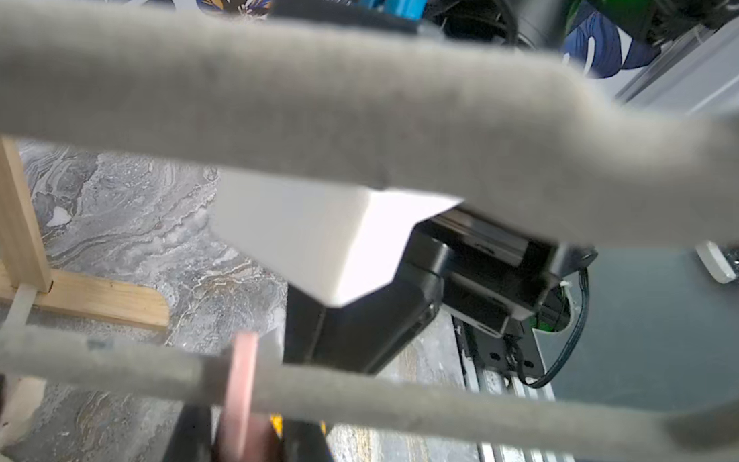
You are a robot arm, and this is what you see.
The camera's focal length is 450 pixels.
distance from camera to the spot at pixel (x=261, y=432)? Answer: approx. 86 mm
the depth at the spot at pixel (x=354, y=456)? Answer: approx. 388 mm
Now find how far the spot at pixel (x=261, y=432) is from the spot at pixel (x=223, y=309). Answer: approx. 328 mm
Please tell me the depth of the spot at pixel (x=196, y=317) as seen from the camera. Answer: approx. 377 mm
